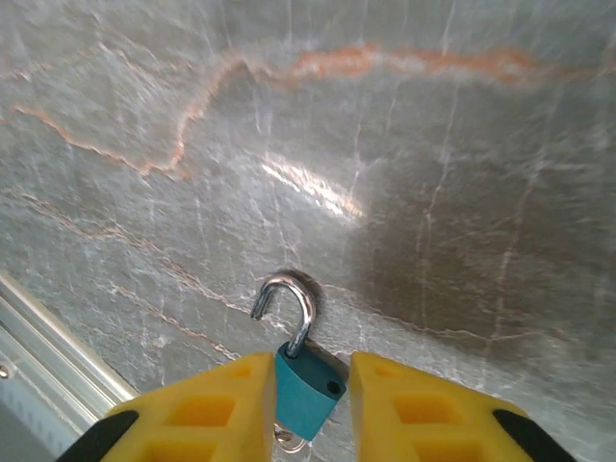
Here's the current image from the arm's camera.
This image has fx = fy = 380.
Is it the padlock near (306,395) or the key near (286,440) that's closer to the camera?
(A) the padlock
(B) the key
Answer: A
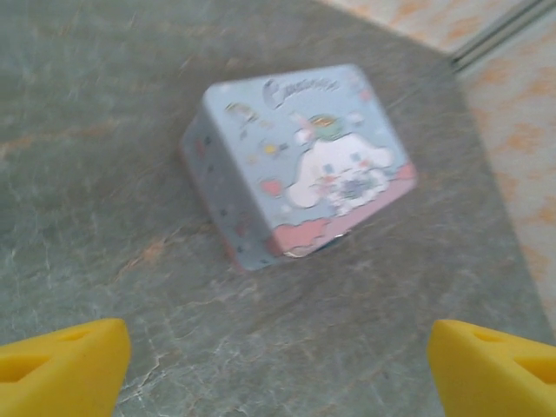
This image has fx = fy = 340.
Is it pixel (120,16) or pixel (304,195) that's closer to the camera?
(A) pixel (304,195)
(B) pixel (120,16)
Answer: A
